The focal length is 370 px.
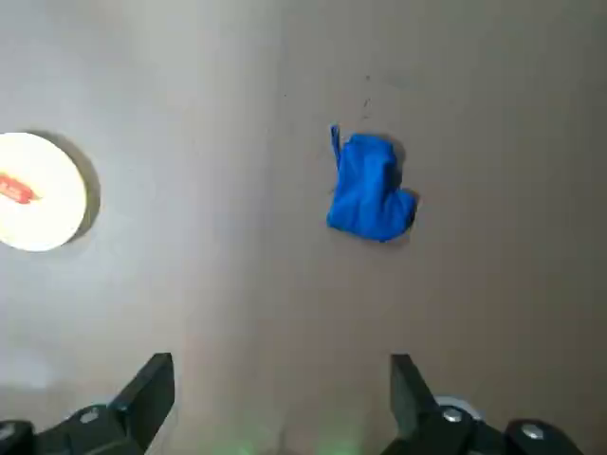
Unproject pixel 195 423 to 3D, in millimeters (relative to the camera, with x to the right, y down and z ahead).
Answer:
(-198, 353, 662)

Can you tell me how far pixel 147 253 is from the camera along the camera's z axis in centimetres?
60.1

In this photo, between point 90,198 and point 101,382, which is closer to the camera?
point 90,198

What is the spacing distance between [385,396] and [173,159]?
53.2 cm

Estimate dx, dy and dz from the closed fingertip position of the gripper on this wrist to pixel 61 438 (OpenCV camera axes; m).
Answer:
(-0.052, -0.003, -0.065)

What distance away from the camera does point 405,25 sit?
1.703ft

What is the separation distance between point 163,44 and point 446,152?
0.449 m

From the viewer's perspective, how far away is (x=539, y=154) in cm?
54.7

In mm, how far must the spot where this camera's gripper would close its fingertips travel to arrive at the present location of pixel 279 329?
478

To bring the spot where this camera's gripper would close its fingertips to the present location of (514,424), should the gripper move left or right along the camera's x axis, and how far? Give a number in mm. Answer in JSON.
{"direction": "right", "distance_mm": 62}

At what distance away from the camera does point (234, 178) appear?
1.874ft

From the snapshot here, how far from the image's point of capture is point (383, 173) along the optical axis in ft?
1.727

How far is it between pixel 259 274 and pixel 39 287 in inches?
14.98

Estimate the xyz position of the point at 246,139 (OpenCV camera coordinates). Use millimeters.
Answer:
(-89, -136, 559)

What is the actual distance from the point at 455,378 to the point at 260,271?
381 mm

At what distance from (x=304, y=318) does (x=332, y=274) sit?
0.296 ft

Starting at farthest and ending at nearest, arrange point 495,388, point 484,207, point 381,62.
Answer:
1. point 495,388
2. point 484,207
3. point 381,62

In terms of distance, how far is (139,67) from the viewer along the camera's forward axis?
1.785 feet

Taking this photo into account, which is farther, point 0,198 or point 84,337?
point 84,337

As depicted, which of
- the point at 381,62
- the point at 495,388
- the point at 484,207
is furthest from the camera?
the point at 495,388

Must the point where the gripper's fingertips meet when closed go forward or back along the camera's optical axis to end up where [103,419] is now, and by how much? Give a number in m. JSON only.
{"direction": "back", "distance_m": 0.061}

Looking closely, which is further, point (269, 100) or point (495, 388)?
point (495, 388)

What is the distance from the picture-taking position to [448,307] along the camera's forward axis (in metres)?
0.599

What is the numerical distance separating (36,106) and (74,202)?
155 millimetres

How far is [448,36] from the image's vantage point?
0.520m

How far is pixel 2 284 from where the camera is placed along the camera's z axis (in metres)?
0.623

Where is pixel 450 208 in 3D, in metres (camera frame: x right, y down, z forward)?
(0.227, -0.033, 0.568)
